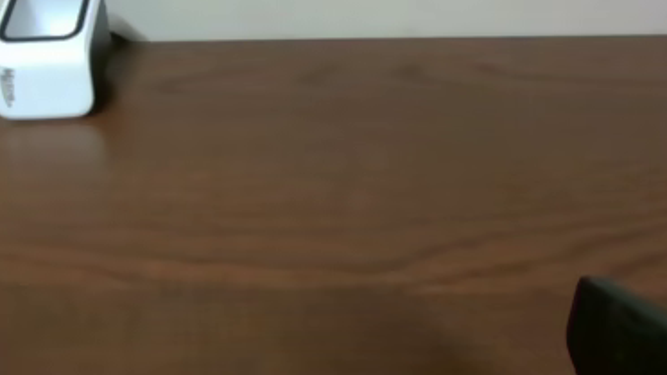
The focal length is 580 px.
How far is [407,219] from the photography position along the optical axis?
0.371 metres

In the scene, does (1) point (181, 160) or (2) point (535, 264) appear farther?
(1) point (181, 160)

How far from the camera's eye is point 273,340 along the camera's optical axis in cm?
29.6

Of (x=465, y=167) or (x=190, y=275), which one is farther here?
(x=465, y=167)

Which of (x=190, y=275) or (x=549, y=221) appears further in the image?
(x=549, y=221)

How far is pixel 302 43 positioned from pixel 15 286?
1.207ft

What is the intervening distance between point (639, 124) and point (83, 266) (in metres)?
0.413

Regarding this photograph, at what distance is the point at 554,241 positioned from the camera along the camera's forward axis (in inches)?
14.25

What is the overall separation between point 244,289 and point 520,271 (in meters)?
0.152

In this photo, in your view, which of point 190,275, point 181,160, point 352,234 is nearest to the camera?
point 190,275

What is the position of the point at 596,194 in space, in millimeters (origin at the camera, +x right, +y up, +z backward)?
(167, -3, -398)

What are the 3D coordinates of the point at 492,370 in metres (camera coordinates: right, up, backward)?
(0.072, -0.084, -0.289)

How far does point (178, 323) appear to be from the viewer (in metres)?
0.300

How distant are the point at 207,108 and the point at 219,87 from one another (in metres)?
0.038

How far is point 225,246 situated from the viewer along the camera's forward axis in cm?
34.7

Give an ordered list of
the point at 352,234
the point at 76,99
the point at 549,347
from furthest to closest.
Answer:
the point at 76,99 > the point at 352,234 > the point at 549,347

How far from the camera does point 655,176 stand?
0.417 m

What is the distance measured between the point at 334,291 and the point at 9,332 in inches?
6.74

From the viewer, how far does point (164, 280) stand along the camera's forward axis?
323 millimetres

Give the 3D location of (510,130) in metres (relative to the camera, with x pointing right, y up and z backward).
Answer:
(0.132, 0.045, -0.458)

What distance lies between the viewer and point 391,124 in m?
0.461

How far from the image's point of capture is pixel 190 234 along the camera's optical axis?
0.355 meters

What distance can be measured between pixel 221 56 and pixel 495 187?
296mm
